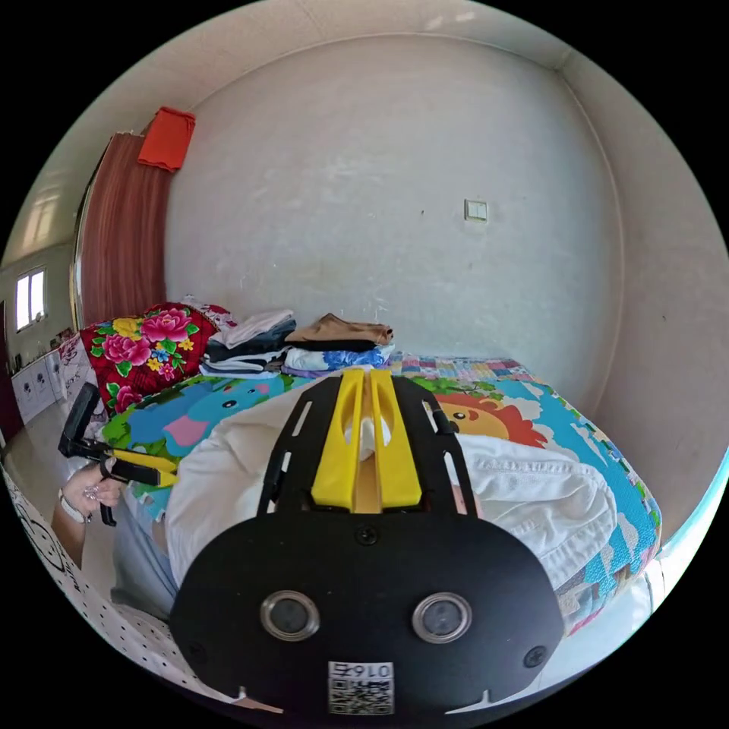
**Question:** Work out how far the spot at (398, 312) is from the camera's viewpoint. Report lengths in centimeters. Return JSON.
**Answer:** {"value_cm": 127}

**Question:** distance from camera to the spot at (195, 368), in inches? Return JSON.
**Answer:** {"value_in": 38}

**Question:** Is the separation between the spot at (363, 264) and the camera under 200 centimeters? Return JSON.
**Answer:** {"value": true}

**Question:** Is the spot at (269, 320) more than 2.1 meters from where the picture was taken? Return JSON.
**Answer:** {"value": false}

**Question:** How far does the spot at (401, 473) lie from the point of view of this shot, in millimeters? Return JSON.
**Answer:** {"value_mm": 66}

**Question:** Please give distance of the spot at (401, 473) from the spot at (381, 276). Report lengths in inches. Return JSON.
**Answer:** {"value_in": 51}

